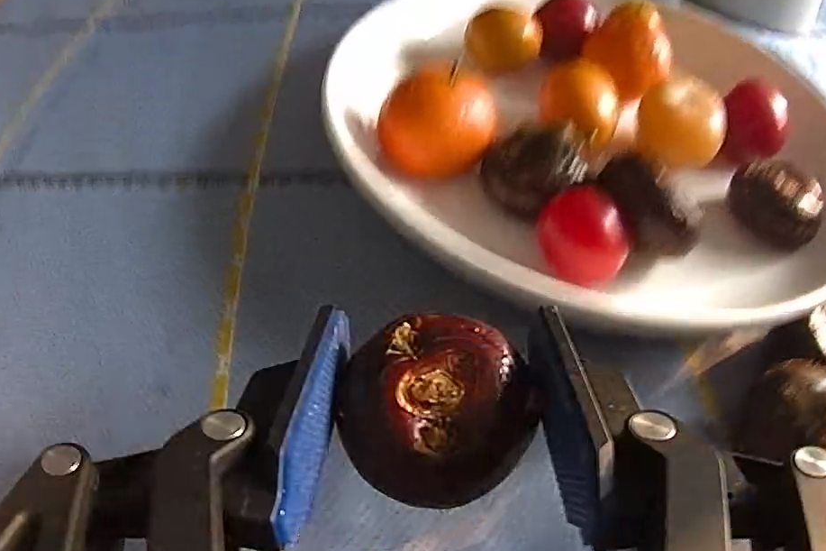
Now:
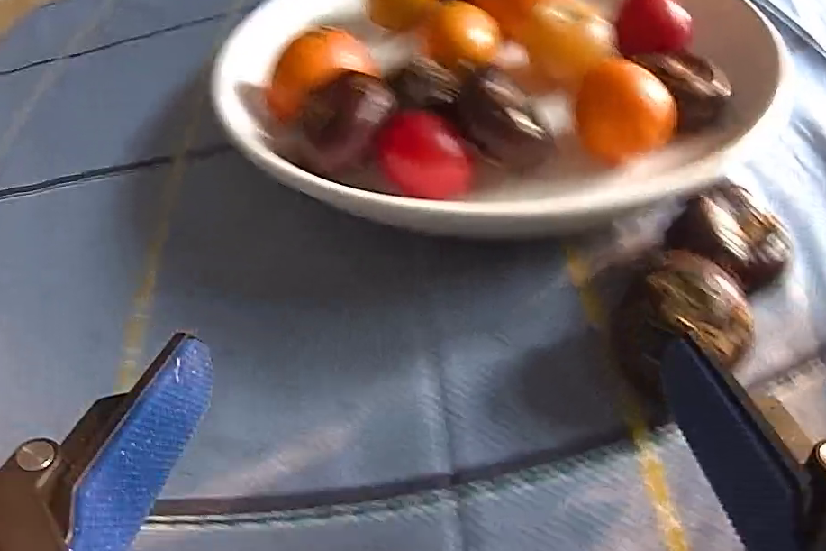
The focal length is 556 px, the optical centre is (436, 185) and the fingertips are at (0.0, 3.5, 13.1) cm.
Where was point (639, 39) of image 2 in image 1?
[745, 136]
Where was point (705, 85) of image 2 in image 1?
[808, 196]
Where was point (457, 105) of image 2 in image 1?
[611, 186]
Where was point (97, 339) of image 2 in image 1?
[158, 394]
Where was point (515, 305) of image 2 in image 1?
[639, 397]
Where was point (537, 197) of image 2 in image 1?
[666, 290]
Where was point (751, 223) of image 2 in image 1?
out of view
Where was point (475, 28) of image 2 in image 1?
[602, 96]
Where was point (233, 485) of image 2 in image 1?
out of view
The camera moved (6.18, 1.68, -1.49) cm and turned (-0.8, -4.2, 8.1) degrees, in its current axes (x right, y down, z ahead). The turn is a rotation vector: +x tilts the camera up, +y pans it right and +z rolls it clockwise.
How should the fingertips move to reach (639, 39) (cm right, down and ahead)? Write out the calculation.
Match in image 1: (745, 136)
Lens distortion: too large to triangulate
Depth: about 22.8 cm
Right of the camera: about 9.0 cm
Down from the camera: about -6.5 cm
Offset = (right, down, depth) - fingertips = (9.0, -6.5, 22.8) - (0.0, 3.5, 13.1) = (9.0, -10.0, 9.7) cm
Between the fingers? no
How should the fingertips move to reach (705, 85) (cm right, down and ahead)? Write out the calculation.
Match in image 1: (808, 196)
Lens distortion: too large to triangulate
Depth: about 19.5 cm
Right of the camera: about 10.5 cm
Down from the camera: about -3.9 cm
Offset = (right, down, depth) - fingertips = (10.5, -3.9, 19.5) - (0.0, 3.5, 13.1) = (10.5, -7.4, 6.4) cm
Between the fingers? no
